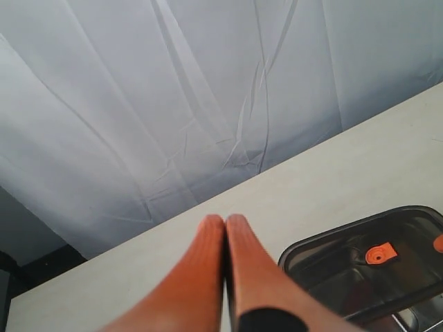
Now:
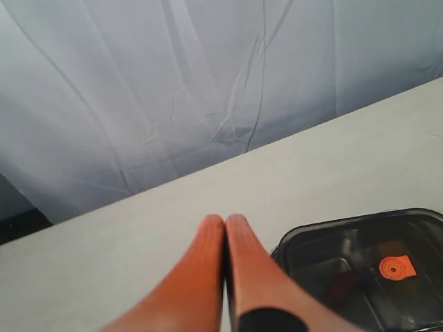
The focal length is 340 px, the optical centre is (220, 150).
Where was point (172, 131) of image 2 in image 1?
[187, 161]
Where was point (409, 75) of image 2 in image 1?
[409, 83]
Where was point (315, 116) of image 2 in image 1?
[322, 132]
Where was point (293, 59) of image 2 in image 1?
[294, 83]
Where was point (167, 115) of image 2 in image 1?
[182, 146]
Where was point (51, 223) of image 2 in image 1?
[85, 258]
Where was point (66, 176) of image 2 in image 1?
[94, 212]
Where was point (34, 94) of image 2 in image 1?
[61, 142]
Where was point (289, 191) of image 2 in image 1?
[303, 208]
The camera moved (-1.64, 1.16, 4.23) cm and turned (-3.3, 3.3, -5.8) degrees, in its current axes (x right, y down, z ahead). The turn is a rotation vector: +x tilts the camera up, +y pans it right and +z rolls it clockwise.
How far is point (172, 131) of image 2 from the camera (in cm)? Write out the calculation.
In image 1: (187, 161)
Lens distortion: small
With the camera's turn undone = (187, 161) rotated by (3.3, -3.3, 5.8) degrees = (167, 137)
Disparity in y = 137 − 131 = 6 px, too small to triangulate
Estimated depth ≈ 72.5 cm
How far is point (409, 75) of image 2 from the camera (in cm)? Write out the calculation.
In image 1: (409, 83)
Lens distortion: small
With the camera's turn undone = (409, 83) rotated by (3.3, -3.3, 5.8) degrees = (393, 83)
Disparity in x = 393 − 409 = -16 px
Pixels from centre = 393 − 220 = 173 px
Depth = (focal length × move right − pixels from centre × move ahead) ÷ disparity = (340 × (-1.64) − 173 × 4.23) ÷ (-16) = (-557.6 − 731.79) ÷ (-16) = -1289.39 ÷ (-16) = 80.6 cm
